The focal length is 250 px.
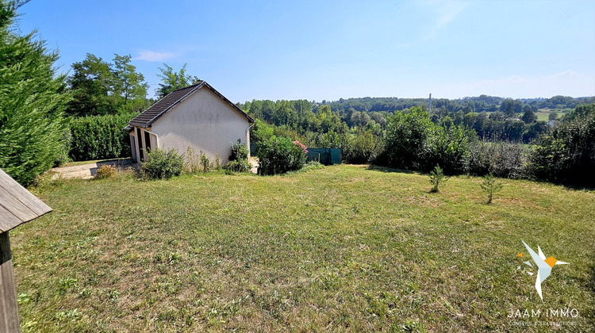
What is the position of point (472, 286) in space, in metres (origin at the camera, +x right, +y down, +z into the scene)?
(2.53, 1.74, 3.63)

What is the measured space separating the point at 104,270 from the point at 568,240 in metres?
8.57

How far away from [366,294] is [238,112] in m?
12.7

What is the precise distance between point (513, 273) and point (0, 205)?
569 cm

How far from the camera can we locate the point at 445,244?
16.2ft

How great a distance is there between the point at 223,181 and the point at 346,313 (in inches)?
341

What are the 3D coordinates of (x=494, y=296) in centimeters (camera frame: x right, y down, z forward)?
(268, 177, 341)

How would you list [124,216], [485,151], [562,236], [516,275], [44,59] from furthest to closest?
1. [485,151]
2. [44,59]
3. [124,216]
4. [562,236]
5. [516,275]

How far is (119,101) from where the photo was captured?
27.3 meters

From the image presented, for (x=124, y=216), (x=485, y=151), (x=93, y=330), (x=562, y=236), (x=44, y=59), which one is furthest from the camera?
(x=485, y=151)

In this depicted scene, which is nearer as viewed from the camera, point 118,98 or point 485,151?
point 485,151

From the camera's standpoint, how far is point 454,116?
46156 millimetres

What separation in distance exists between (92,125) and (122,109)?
12.3 meters

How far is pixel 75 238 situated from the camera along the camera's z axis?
5105 millimetres

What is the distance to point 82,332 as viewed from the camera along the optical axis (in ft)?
9.28

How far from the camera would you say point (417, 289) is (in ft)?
11.8

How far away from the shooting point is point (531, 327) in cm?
292

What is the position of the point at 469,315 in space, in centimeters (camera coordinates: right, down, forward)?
(213, 184, 311)

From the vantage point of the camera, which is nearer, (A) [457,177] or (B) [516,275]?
(B) [516,275]

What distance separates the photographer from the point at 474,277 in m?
3.85

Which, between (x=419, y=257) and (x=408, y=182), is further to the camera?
(x=408, y=182)

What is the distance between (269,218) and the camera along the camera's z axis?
252 inches

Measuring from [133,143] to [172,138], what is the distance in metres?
5.86
